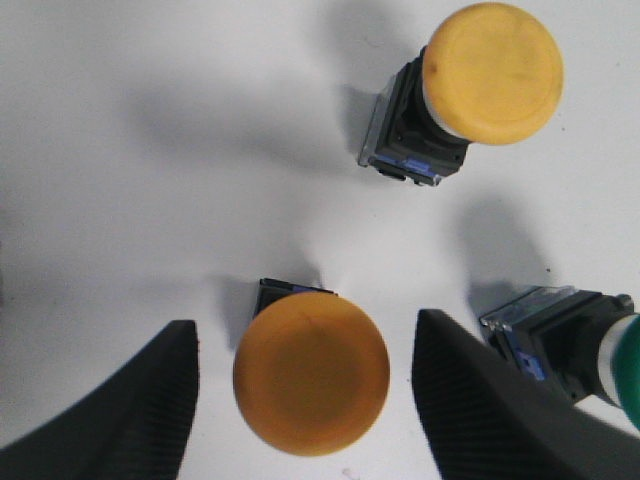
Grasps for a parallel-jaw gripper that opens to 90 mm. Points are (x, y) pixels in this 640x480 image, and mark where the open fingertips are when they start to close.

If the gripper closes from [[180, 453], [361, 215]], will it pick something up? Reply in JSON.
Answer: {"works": true}

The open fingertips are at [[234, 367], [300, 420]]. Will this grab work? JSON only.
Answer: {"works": false, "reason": "too_narrow"}

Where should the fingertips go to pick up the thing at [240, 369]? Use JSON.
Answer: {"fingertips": [[206, 399], [396, 308]]}

